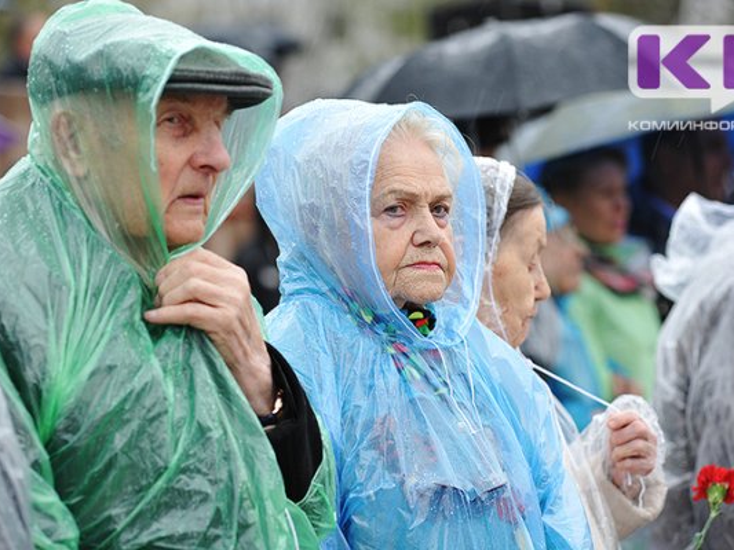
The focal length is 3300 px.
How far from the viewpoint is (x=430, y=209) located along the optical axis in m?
7.03

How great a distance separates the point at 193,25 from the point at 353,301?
20829mm

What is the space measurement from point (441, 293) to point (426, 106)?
431 millimetres

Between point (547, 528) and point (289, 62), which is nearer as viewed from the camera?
point (547, 528)

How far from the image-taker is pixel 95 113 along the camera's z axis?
528cm

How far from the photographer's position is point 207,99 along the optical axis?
5.53 meters

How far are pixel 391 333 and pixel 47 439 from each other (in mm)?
1879

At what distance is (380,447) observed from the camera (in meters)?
6.56

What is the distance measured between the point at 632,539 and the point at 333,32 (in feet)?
58.1

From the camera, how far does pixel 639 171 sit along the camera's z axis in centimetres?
1518

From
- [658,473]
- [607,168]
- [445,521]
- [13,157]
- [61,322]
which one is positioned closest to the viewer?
[61,322]

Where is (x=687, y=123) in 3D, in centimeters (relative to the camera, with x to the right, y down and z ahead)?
(122, -58, 1257)

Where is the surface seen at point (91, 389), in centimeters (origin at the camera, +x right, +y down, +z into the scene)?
(-43, 18, 512)

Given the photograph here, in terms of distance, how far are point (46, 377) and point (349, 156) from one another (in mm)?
1820

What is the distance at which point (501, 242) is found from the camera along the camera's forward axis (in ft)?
26.9

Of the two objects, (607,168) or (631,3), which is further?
(631,3)

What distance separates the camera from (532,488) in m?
6.92

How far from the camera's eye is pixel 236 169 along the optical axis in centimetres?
594

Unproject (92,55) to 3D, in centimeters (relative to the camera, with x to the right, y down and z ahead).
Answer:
(-44, -35, 526)

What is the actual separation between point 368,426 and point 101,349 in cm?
147

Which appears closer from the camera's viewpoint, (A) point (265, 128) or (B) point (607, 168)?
(A) point (265, 128)

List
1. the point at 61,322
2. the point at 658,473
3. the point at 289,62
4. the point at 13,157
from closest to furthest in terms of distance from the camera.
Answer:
the point at 61,322, the point at 658,473, the point at 13,157, the point at 289,62

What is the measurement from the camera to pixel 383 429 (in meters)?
6.59
